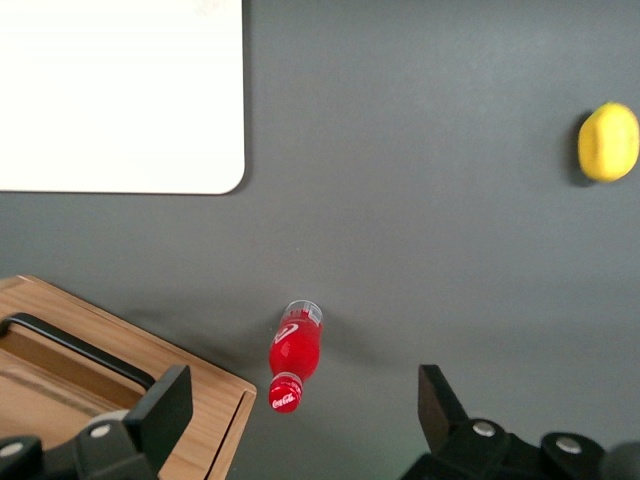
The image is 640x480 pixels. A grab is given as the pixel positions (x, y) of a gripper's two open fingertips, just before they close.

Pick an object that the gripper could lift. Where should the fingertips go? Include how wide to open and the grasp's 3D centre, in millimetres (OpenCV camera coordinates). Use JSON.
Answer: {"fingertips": [[262, 368], [314, 376]], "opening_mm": 49, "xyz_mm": [-33, 122, 357]}

